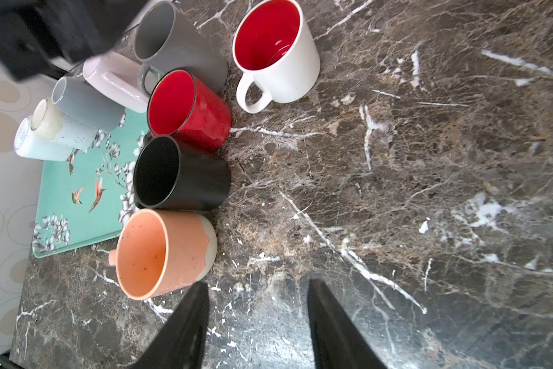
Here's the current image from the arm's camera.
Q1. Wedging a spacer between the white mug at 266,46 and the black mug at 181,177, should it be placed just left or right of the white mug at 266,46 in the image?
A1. left

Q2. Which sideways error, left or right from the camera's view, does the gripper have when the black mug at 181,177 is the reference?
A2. right

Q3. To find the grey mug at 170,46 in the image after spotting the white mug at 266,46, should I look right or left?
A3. left

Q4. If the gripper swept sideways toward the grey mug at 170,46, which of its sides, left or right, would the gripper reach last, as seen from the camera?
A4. left

